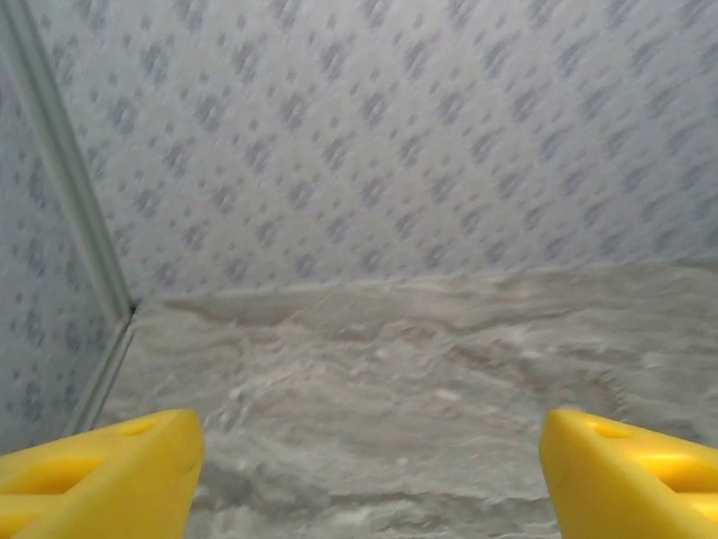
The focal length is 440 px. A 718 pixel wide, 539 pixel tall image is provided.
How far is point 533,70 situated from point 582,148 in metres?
0.167

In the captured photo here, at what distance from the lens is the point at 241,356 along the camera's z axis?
0.626 m

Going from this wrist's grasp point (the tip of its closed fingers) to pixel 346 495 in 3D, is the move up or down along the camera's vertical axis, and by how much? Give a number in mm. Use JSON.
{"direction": "down", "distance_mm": 200}

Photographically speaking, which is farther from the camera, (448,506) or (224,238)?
(224,238)

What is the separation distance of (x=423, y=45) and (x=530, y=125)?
214 millimetres

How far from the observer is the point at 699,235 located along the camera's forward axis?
2.818 feet

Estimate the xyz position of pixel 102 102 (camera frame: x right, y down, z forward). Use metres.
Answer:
(-0.351, -0.225, 0.584)

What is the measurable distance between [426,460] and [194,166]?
0.512 metres

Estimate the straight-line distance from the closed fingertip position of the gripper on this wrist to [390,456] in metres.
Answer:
0.440

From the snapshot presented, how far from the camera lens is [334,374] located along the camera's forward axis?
598 millimetres

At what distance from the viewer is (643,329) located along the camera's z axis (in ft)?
2.231

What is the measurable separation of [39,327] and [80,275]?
0.119 metres

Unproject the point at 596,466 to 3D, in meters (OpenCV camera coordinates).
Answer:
(0.039, 0.033, 0.073)

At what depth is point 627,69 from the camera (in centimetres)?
65.9

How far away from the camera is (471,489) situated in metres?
0.463

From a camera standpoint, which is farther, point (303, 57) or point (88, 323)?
point (88, 323)

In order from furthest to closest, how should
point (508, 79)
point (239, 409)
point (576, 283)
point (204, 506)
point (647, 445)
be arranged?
point (576, 283) > point (508, 79) > point (239, 409) > point (204, 506) > point (647, 445)

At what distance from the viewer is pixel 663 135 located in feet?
2.390

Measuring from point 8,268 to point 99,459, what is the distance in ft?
1.820

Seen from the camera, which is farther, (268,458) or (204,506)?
(268,458)

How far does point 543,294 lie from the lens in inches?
29.77

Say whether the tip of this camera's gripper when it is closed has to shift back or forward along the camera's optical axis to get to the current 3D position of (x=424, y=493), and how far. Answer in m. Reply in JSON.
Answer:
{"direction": "forward", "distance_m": 0.367}

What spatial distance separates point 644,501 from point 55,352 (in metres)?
0.677

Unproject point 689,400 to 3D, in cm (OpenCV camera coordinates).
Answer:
(42.2, 16.9, 56.5)

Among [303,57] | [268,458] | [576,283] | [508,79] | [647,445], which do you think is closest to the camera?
[647,445]

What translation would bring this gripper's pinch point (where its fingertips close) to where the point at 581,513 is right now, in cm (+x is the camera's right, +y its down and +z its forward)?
(3.8, 0.9, -1.5)

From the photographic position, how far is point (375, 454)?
49.7cm
